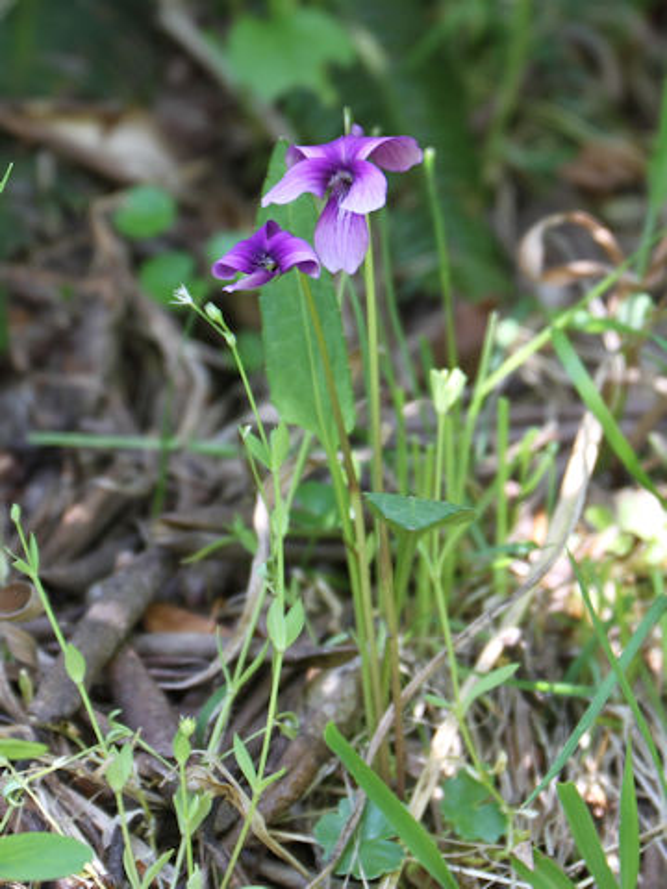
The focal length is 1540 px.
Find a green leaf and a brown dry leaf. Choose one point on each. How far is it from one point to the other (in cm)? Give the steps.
Green leaf: pixel (299, 328), depth ≈ 24.6 cm
Brown dry leaf: pixel (569, 267), depth ≈ 30.3 cm
Offset in the image plane ≈ 5.5 cm
Depth offset = 30.3 - 24.6 = 5.7 cm
Straight-line distance = √(offset in the image plane² + depth offset²) = √(5.5² + 5.7²) = 7.9 cm
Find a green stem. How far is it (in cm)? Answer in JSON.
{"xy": [358, 523], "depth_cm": 22.7}
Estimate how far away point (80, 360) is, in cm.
36.6
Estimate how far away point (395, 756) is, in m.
0.242
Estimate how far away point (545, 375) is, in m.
0.357
